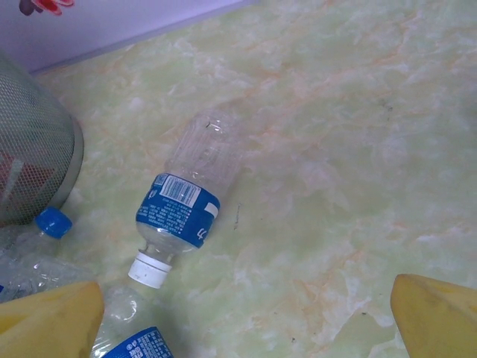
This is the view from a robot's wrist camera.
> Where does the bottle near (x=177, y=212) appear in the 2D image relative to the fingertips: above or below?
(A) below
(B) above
B
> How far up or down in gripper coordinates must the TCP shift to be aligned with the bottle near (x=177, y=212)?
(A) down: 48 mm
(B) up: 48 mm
A
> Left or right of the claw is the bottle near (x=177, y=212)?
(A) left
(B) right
A
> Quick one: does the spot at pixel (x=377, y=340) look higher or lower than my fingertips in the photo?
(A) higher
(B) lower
B
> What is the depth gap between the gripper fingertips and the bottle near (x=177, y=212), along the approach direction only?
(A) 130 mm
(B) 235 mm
A
